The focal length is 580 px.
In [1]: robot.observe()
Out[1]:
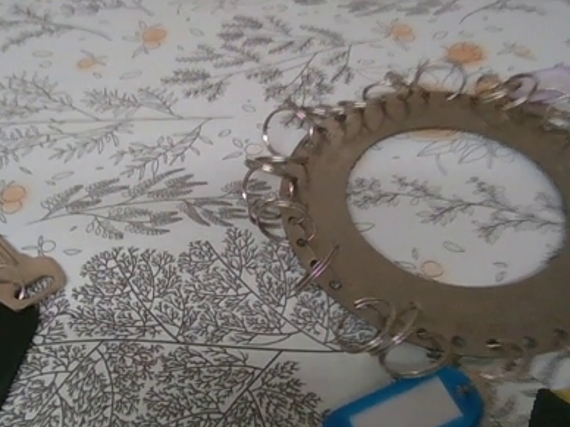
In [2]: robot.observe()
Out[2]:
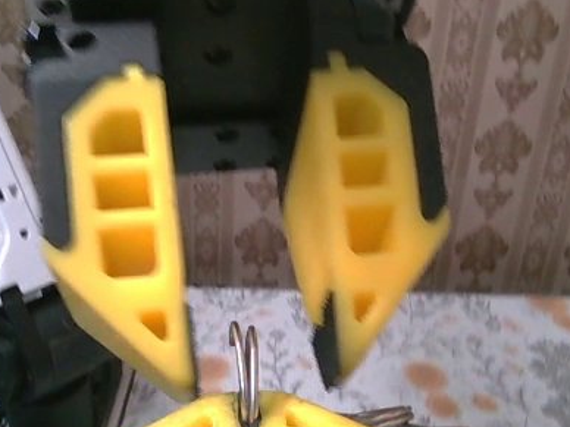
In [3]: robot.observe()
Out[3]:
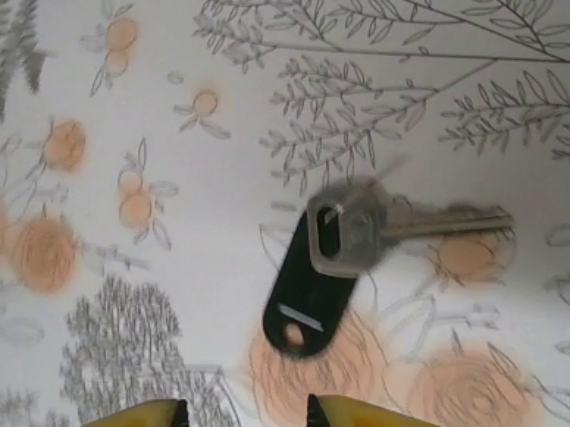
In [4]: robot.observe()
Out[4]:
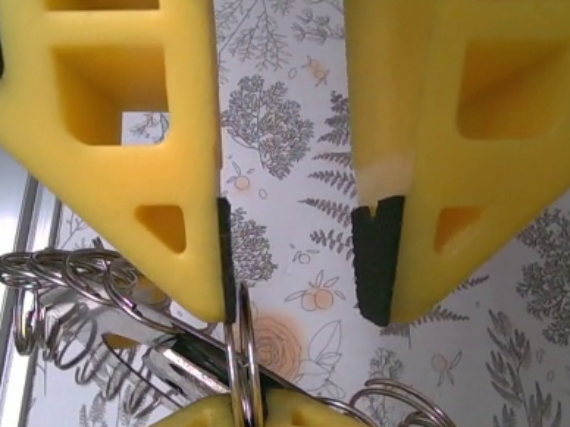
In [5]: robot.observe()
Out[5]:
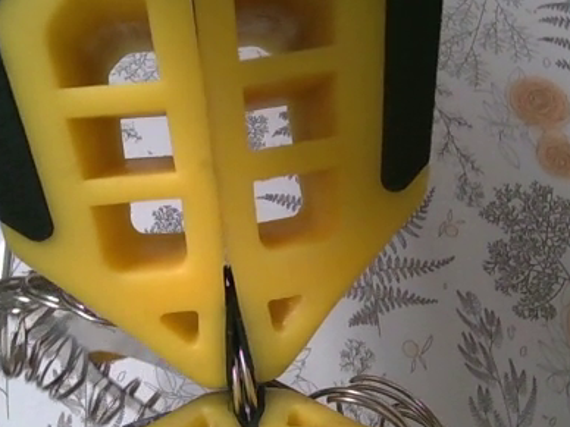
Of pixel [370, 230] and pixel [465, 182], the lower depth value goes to pixel [370, 230].
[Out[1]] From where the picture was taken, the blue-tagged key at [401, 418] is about 0.172 metres away.
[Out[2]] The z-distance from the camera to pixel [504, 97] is 0.679 metres.
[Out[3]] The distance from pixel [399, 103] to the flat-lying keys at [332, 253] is 0.045 metres.
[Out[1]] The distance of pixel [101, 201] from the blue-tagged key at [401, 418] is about 0.145 metres.
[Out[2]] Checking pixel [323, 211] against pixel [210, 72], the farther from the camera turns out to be pixel [210, 72].
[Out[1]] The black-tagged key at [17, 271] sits 0.212 metres from the camera.
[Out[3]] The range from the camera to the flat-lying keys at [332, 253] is 0.161 metres.
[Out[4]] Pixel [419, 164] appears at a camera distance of 0.061 metres.
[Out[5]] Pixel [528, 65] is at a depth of 0.390 metres.
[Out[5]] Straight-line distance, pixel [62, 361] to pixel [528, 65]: 0.340 metres.
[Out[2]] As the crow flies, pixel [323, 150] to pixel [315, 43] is 0.025 metres.
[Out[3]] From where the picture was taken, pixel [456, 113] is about 0.156 metres away.
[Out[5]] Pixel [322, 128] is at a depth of 0.070 metres.
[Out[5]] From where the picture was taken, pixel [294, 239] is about 0.074 metres away.
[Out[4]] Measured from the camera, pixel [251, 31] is 0.384 metres away.
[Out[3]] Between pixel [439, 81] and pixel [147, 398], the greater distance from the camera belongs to pixel [147, 398].
